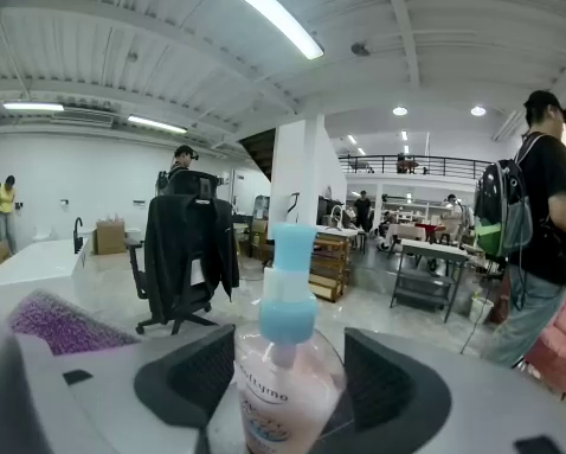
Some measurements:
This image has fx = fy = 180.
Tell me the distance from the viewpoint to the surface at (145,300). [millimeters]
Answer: 1524
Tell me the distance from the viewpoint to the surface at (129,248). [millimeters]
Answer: 942
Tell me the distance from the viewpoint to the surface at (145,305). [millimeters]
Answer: 1440
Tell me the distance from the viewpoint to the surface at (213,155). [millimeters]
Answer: 4832
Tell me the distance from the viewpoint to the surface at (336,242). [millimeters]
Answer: 1938
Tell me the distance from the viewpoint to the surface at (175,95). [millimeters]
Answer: 2589
